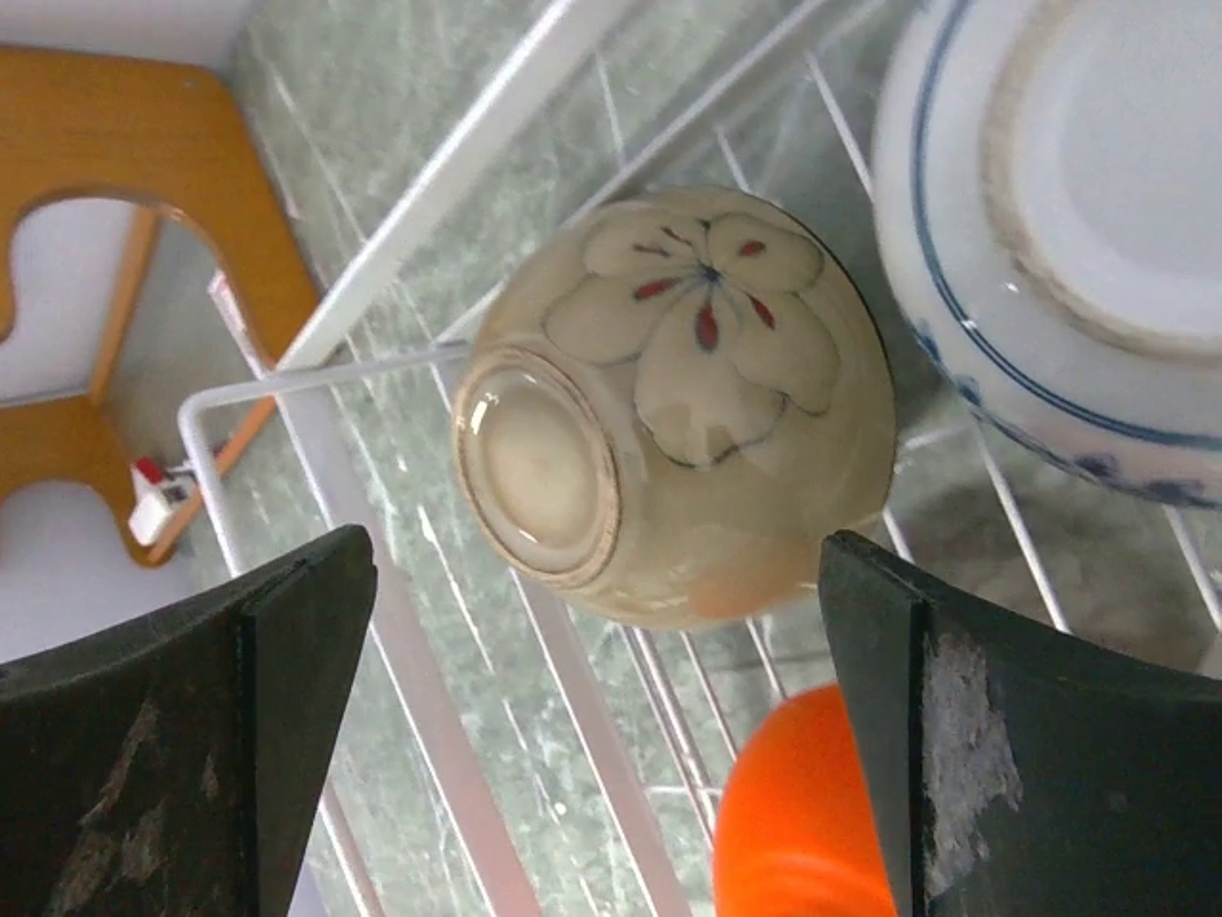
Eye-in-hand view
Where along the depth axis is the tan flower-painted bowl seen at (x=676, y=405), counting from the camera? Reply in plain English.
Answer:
Roughly 0.140 m.
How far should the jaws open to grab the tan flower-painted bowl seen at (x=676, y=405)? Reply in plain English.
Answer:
0.085 m wide.
